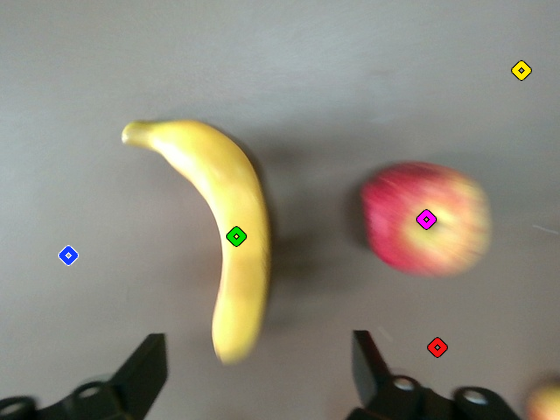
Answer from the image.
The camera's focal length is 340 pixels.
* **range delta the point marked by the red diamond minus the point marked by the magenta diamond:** 96 mm
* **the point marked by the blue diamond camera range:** 264 mm
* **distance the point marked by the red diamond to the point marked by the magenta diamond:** 155 mm
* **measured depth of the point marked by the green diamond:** 226 mm
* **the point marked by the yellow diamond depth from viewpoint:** 220 mm
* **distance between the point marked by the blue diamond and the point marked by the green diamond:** 144 mm
